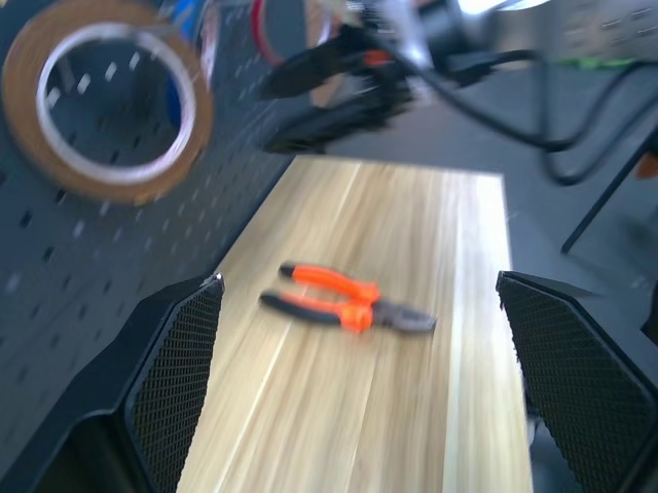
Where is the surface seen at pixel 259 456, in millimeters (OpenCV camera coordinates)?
(-46, 139, 267)

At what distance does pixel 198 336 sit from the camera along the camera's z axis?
0.282ft

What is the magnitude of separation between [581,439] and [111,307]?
28.6 cm

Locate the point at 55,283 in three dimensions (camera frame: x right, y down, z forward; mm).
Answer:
(-157, 21, 229)

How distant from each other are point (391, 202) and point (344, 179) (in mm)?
77

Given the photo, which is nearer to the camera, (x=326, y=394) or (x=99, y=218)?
(x=99, y=218)

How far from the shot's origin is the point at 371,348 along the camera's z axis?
1.088 ft

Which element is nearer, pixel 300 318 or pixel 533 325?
pixel 533 325

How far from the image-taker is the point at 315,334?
0.344 metres

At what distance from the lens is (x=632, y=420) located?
0.060 meters

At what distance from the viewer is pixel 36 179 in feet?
0.656

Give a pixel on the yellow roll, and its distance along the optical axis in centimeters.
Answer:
[104, 97], 22.3 centimeters

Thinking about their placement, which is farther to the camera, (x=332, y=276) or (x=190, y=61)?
(x=332, y=276)

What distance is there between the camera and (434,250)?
0.426 metres

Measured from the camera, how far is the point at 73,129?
0.209m

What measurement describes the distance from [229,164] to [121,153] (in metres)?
0.169

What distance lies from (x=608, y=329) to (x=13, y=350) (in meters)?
0.264

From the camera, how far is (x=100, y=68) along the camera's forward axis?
0.704ft
